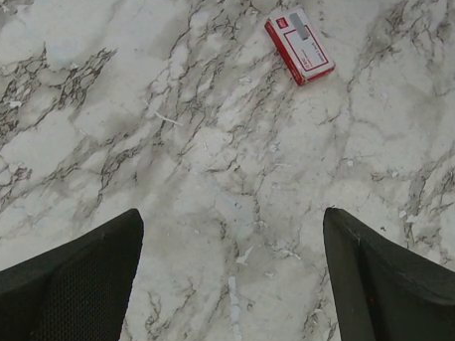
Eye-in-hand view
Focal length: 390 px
Point to the small red-and-white box, then give the depth in mm.
(299, 46), 359 millimetres

